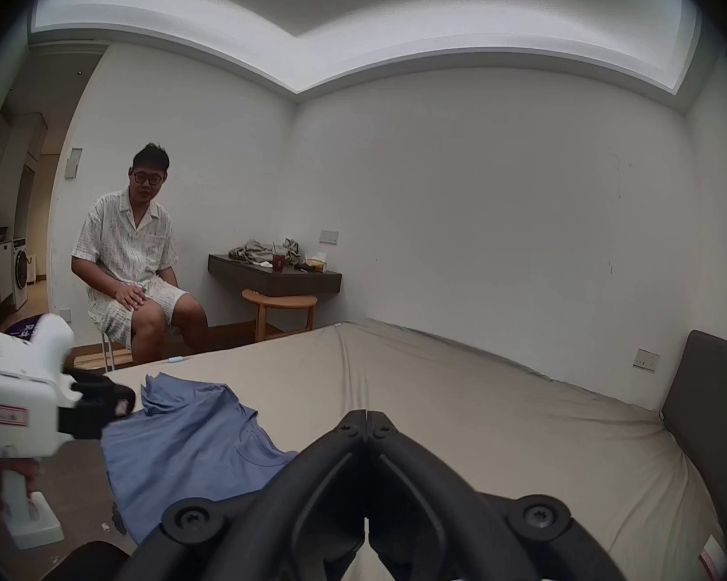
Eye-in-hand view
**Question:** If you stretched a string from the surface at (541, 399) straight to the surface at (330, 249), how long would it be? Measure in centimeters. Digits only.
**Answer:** 161.4

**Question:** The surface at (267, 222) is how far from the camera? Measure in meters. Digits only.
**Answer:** 2.199

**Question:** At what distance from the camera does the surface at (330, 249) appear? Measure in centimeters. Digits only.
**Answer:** 185.0

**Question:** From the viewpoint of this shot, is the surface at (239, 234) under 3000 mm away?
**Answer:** yes

